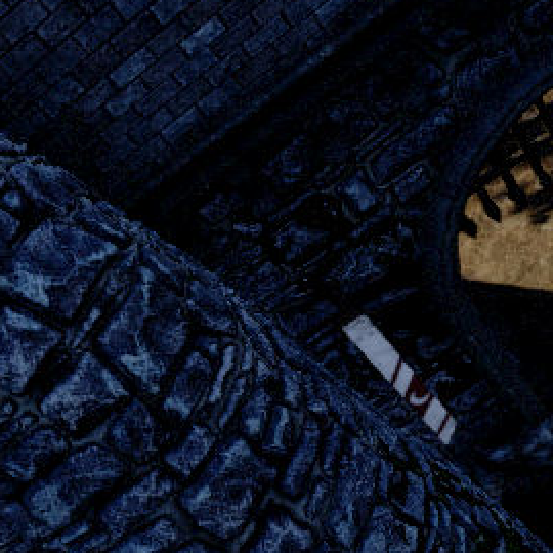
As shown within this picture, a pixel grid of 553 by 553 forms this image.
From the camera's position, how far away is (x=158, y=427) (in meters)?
4.80

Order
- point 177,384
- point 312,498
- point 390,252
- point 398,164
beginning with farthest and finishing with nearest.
1. point 390,252
2. point 398,164
3. point 312,498
4. point 177,384

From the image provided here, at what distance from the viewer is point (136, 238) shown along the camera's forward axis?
5013 millimetres

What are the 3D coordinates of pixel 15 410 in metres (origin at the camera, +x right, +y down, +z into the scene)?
(-1.79, 0.91, 4.43)

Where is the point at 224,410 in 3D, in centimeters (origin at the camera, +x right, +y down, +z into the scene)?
(-42, 102, 512)

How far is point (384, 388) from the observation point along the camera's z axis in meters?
9.85

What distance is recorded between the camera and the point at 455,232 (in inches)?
323

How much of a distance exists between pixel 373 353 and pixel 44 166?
15.2 feet

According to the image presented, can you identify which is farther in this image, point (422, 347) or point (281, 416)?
point (422, 347)

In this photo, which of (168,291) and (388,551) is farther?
(388,551)

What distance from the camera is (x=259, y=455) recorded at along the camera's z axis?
5.36 metres

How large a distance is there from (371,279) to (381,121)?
2177mm

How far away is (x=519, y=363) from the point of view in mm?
12951

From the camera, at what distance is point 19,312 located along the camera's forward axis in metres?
4.23

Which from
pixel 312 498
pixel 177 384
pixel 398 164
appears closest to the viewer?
pixel 177 384

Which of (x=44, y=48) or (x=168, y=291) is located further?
(x=44, y=48)

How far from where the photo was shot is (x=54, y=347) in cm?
432

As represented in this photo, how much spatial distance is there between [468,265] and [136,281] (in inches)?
492

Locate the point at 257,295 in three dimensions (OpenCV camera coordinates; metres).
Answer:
(-0.27, 0.23, 8.44)

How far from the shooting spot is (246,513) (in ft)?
17.5

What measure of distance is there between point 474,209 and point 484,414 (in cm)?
762

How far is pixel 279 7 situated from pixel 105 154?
2.22 meters

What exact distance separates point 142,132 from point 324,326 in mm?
3863
